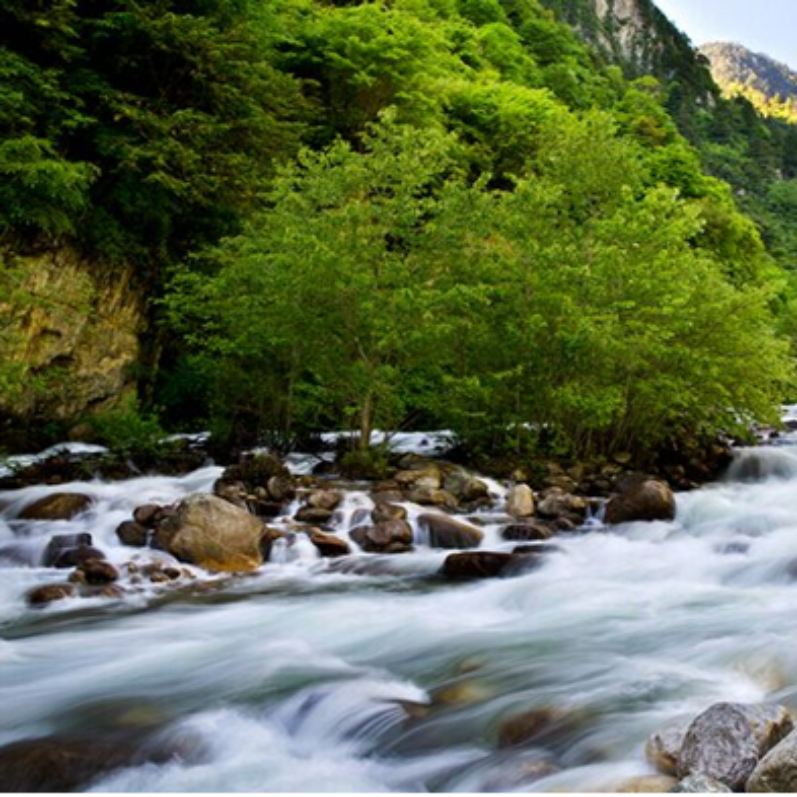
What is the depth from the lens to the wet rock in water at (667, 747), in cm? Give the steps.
Edges: (686, 717), (674, 776)
Actual size parallel to the image plane: about 31.8 cm
Size in pixels = sqrt((686 - 674)^2 + (776 - 717)^2) = 60 px
Focal length: about 830 px
Depth = focal length * actual size / size in pixels = 830 * 31.8 / 60 = 439.9 cm
